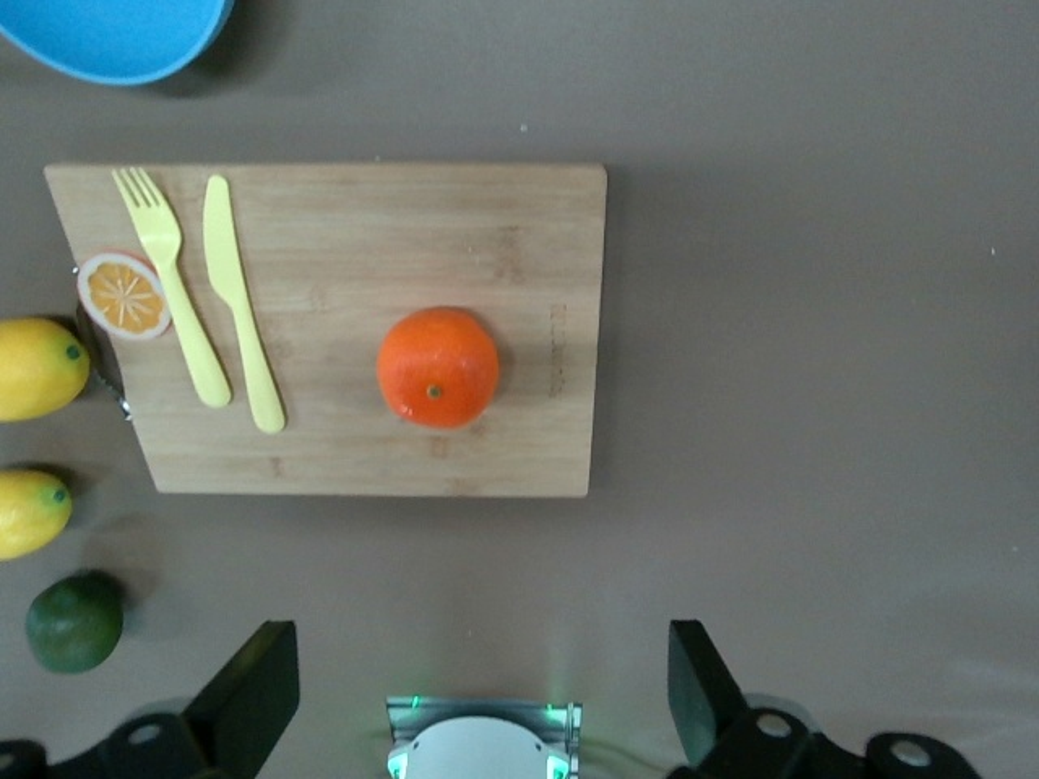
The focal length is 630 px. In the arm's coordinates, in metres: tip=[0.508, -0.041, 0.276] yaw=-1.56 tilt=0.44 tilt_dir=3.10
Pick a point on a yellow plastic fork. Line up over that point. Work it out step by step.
Yellow plastic fork: pixel (168, 279)
Where the gripper would land: (514, 276)
Offset right in the image ≈ -0.216 m
Offset up in the image ≈ 0.006 m
Image right, in the arm's axes = (cos(yaw), sin(yaw)) = (cos(-1.56), sin(-1.56)) = (0.011, -1.000)
Image up, in the arm's axes = (-sin(yaw), cos(yaw)) = (1.000, 0.011)
Move = offset right × image right + offset up × image up = -0.216 × (0.011, -1.000) + 0.006 × (1.000, 0.011) = (0.004, 0.216) m
Goal = tip + move = (0.508, -0.041) + (0.004, 0.216) = (0.512, 0.175) m
Distance to move = √(0.004² + 0.216²) = 0.216 m
Lined up already (within 0.02 m)? 0.216 ≥ 0.02, so no
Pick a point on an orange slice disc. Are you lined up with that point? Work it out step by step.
Orange slice disc: pixel (127, 297)
Where the gripper would land: (514, 276)
Offset right in the image ≈ -0.248 m
Offset up in the image ≈ -0.006 m
Image right, in the arm's axes = (cos(yaw), sin(yaw)) = (cos(-1.56), sin(-1.56)) = (0.011, -1.000)
Image up, in the arm's axes = (-sin(yaw), cos(yaw)) = (1.000, 0.011)
Move = offset right × image right + offset up × image up = -0.248 × (0.011, -1.000) + (-0.006) × (1.000, 0.011) = (-0.009, 0.248) m
Goal = tip + move = (0.508, -0.041) + (-0.009, 0.248) = (0.499, 0.207) m
Distance to move = √((-0.009)² + 0.248²) = 0.248 m
Lined up (within 0.02 m)? 0.248 ≥ 0.02, so no
